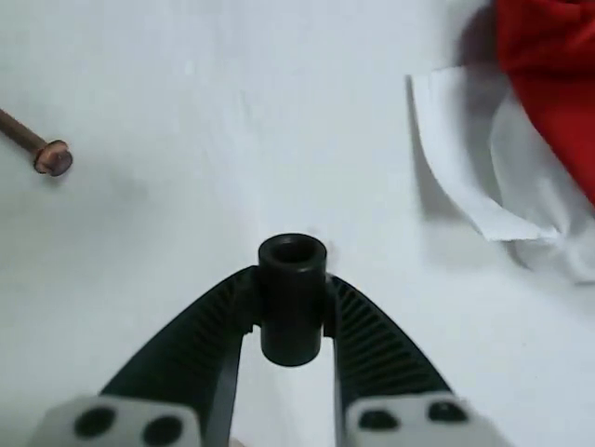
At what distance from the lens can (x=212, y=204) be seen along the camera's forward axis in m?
0.238

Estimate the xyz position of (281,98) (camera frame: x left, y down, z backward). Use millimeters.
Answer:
(14, -71, -238)

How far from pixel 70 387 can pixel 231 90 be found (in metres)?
0.190

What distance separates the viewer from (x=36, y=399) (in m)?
0.236

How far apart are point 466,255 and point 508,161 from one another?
2.35 inches

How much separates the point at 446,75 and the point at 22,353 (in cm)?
28.7

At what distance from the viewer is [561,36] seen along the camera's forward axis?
201mm

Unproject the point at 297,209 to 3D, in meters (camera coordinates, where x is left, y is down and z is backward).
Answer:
(0.005, -0.008, -0.243)

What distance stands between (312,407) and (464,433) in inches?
7.81

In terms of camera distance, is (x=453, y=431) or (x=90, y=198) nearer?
(x=453, y=431)

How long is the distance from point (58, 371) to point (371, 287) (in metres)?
0.185

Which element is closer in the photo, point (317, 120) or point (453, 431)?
point (453, 431)

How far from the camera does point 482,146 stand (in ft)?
0.814

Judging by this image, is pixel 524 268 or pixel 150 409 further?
pixel 524 268

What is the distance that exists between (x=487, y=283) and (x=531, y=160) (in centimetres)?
7.7

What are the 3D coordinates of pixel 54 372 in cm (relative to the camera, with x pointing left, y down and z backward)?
(14.1, 8.4, -23.6)

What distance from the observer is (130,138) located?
23.1 cm

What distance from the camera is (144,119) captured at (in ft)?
0.759

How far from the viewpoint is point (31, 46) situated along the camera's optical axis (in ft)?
0.734

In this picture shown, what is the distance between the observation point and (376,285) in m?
0.251

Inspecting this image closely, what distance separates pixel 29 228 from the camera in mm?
229
